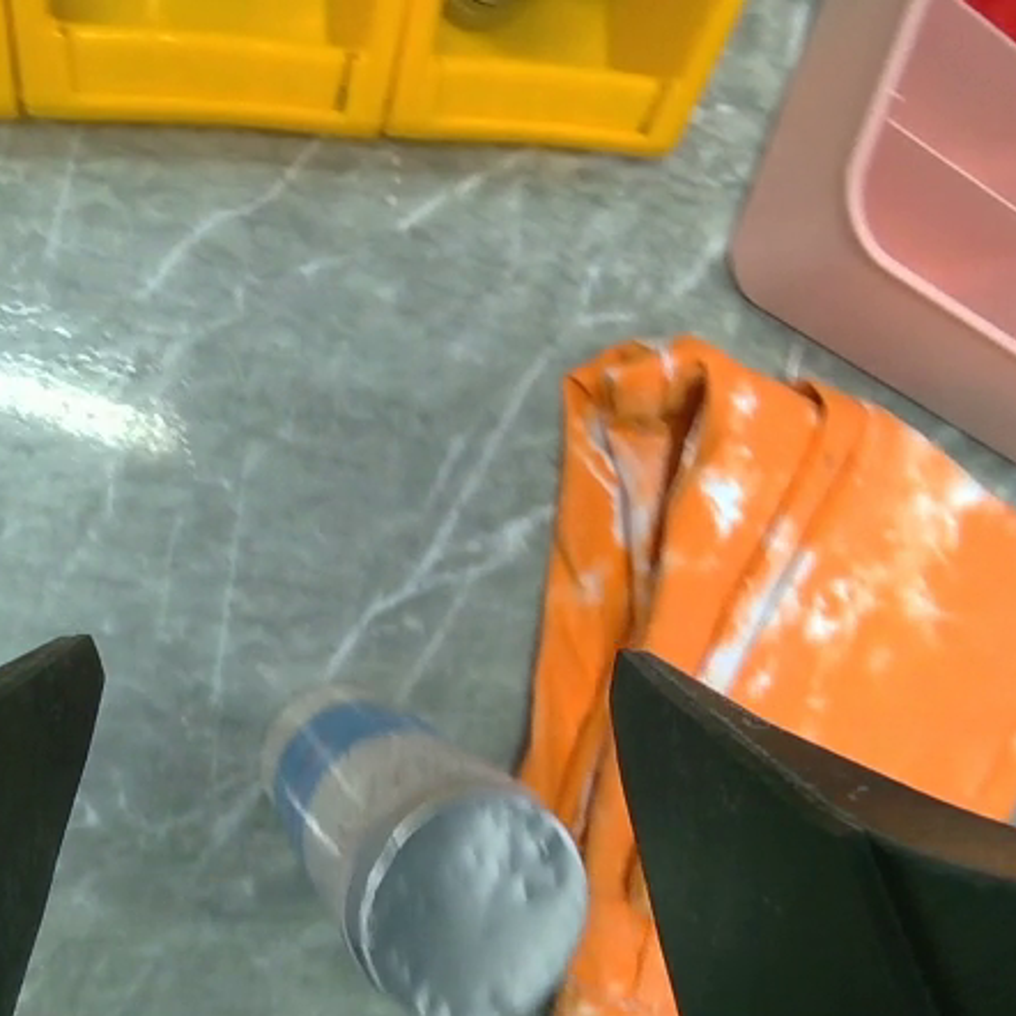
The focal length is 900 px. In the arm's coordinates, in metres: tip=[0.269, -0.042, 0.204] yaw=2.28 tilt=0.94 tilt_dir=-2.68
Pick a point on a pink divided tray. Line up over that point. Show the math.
Pink divided tray: at (936, 182)
Where the gripper would land: (211, 610)
Gap right in the image ~ 0.276 m
Gap up in the image ~ 0.173 m
Image right, in the arm's axes = (cos(yaw), sin(yaw)) = (cos(2.28), sin(2.28)) = (-0.651, 0.759)
Image up, in the arm's axes = (-sin(yaw), cos(yaw)) = (-0.759, -0.651)
Move = gap right * image right + gap up * image up = 0.276 * (-0.651, 0.759) + 0.173 * (-0.759, -0.651) = (-0.311, 0.097) m
Goal = tip + move = (0.269, -0.042) + (-0.311, 0.097) = (-0.042, 0.055) m
Distance to move = sqrt((-0.311)**2 + 0.097**2) = 0.326 m
Lined up to begin with (within 0.02 m)? 0.326 >= 0.02, so no
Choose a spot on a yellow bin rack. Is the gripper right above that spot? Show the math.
Yellow bin rack: at (589, 74)
Where the gripper would land: (211, 610)
Gap right in the image ~ 0.127 m
Gap up in the image ~ 0.197 m
Image right, in the arm's axes = (cos(yaw), sin(yaw)) = (cos(2.28), sin(2.28)) = (-0.651, 0.759)
Image up, in the arm's axes = (-sin(yaw), cos(yaw)) = (-0.759, -0.651)
Move = gap right * image right + gap up * image up = 0.127 * (-0.651, 0.759) + 0.197 * (-0.759, -0.651) = (-0.232, -0.032) m
Goal = tip + move = (0.269, -0.042) + (-0.232, -0.032) = (0.037, -0.074) m
Distance to move = sqrt((-0.232)**2 + (-0.032)**2) = 0.234 m
Lined up (within 0.02 m)? 0.234 >= 0.02, so no
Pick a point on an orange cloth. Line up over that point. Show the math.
Orange cloth: at (764, 529)
Where the gripper would land: (211, 610)
Gap right in the image ~ 0.205 m
Gap up in the image ~ 0.032 m
Image right, in the arm's axes = (cos(yaw), sin(yaw)) = (cos(2.28), sin(2.28)) = (-0.651, 0.759)
Image up, in the arm's axes = (-sin(yaw), cos(yaw)) = (-0.759, -0.651)
Move = gap right * image right + gap up * image up = 0.205 * (-0.651, 0.759) + 0.032 * (-0.759, -0.651) = (-0.158, 0.135) m
Goal = tip + move = (0.269, -0.042) + (-0.158, 0.135) = (0.111, 0.093) m
Distance to move = sqrt((-0.158)**2 + 0.135**2) = 0.208 m
Lined up to begin with (within 0.02 m)? 0.208 >= 0.02, so no
